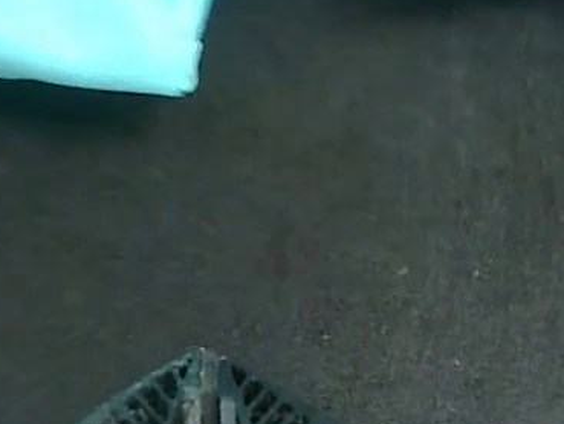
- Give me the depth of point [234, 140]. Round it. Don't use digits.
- Seven inches.
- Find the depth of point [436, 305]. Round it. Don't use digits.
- Eight inches.
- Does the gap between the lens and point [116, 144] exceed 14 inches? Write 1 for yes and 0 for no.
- 0
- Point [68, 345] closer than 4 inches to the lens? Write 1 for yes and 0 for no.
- 0
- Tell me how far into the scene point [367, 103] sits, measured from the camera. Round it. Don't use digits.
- Seven inches.
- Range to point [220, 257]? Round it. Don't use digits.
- Seven inches.
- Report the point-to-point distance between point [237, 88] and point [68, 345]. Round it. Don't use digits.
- Three inches.
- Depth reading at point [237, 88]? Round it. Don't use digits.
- Seven inches.
